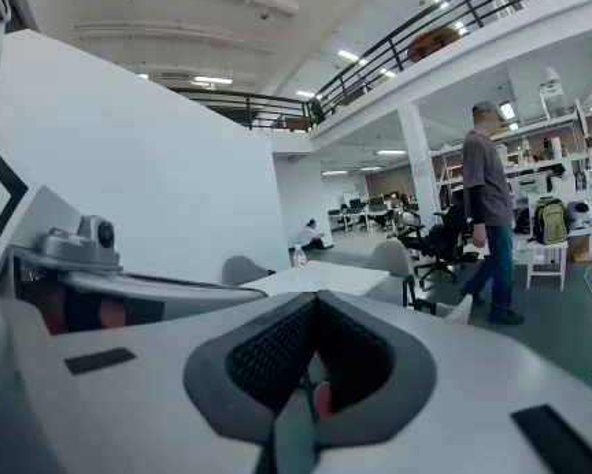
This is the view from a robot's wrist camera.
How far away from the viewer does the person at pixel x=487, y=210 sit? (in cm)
Approximately 107.0 cm.

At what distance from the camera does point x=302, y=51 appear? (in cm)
Approximately 399.4 cm.

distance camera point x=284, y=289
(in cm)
Maybe 121.9 cm.

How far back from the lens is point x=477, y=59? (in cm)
I'd estimate 130.1 cm.

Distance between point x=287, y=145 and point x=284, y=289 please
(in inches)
Roughly 148.1 in.

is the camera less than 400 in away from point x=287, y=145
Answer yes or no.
Yes

